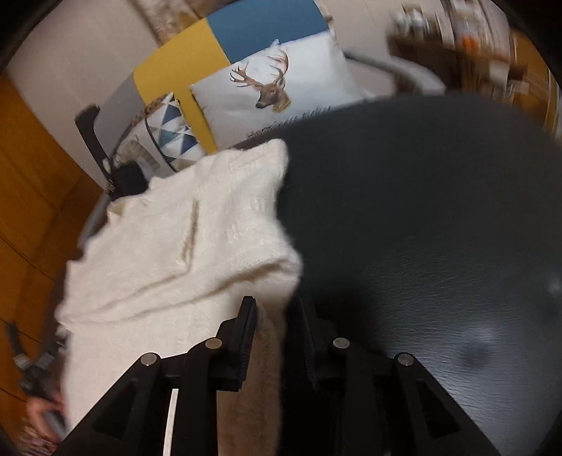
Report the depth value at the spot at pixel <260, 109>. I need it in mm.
546 millimeters

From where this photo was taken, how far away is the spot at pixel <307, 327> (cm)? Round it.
9 centimeters

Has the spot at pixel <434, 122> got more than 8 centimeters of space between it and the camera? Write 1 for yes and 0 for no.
1

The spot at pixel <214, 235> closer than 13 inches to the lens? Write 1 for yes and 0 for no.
1

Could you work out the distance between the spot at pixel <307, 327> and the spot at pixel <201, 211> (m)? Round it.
0.15 meters

